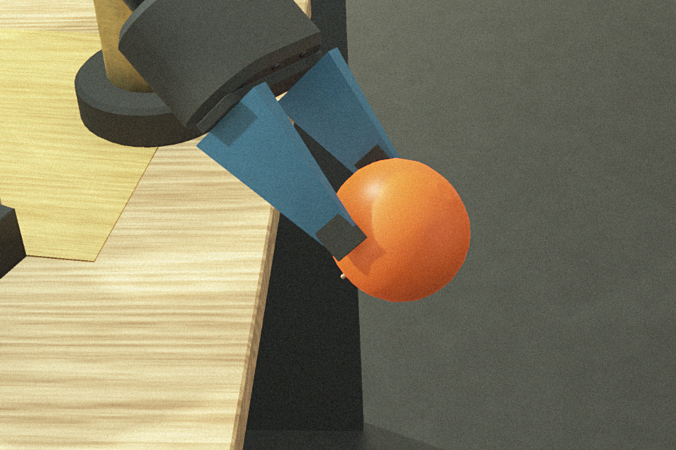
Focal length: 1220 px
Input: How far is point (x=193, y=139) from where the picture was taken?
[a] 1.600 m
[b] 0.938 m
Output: b
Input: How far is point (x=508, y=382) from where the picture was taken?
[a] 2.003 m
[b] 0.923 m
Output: a
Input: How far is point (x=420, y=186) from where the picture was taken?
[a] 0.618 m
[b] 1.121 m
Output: a
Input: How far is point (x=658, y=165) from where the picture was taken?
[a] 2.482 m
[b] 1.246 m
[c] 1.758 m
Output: a
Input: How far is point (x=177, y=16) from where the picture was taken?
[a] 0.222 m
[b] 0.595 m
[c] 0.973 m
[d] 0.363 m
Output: b
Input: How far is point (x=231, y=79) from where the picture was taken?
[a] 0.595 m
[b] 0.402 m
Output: a
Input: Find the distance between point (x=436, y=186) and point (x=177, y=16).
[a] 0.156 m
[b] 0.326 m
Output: a
